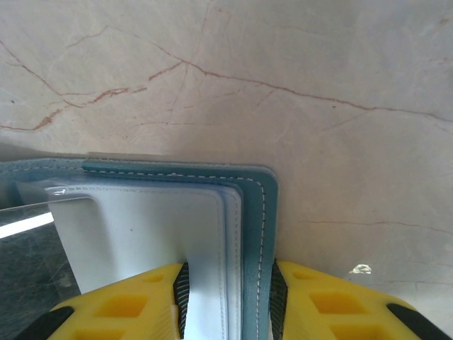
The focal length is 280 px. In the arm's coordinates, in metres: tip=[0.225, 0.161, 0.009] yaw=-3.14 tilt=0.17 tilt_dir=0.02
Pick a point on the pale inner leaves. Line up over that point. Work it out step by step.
Pale inner leaves: at (141, 234)
Spot straight below the gripper: (227, 276)
Offset right in the image ~ -0.027 m
Offset up in the image ~ 0.016 m
Image right, in the arm's axes = (cos(yaw), sin(yaw)) = (cos(-3.14), sin(-3.14)) = (-1.000, -0.002)
Image up, in the arm's axes = (-sin(yaw), cos(yaw)) = (0.002, -1.000)
Move = offset right * image right + offset up * image up = -0.027 * (-1.000, -0.002) + 0.016 * (0.002, -1.000) = (0.027, -0.016) m
Target = tip + move = (0.225, 0.161) + (0.027, -0.016) = (0.252, 0.145) m
Distance to move = sqrt(0.027**2 + (-0.016)**2) = 0.031 m
Lined up already (within 0.02 m)? 0.031 >= 0.02, so no
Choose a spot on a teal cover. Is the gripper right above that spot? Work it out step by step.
Teal cover: at (258, 213)
Spot straight below the gripper: (227, 276)
Offset right in the image ~ 0.009 m
Offset up in the image ~ 0.026 m
Image right, in the arm's axes = (cos(yaw), sin(yaw)) = (cos(-3.14), sin(-3.14)) = (-1.000, -0.002)
Image up, in the arm's axes = (-sin(yaw), cos(yaw)) = (0.002, -1.000)
Move = offset right * image right + offset up * image up = 0.009 * (-1.000, -0.002) + 0.026 * (0.002, -1.000) = (-0.009, -0.026) m
Target = tip + move = (0.225, 0.161) + (-0.009, -0.026) = (0.216, 0.135) m
Distance to move = sqrt((-0.009)**2 + (-0.026)**2) = 0.028 m
Lined up (within 0.02 m)? 0.028 >= 0.02, so no
